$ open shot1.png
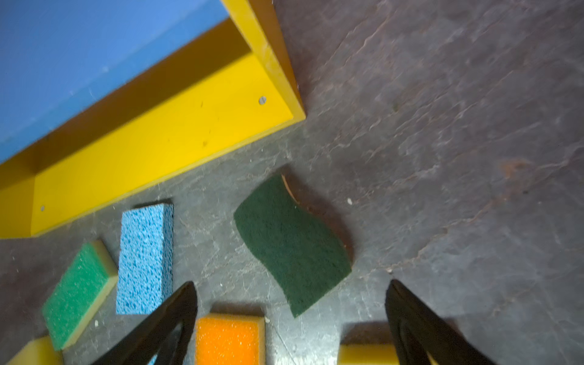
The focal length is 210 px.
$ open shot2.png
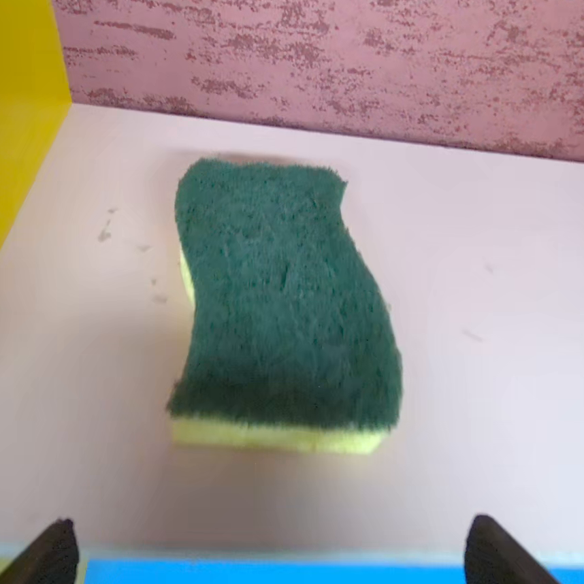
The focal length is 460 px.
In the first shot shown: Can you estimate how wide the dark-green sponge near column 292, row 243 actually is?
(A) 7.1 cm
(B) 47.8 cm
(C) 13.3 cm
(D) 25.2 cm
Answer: (A) 7.1 cm
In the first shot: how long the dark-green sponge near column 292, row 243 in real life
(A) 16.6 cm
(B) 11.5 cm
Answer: (B) 11.5 cm
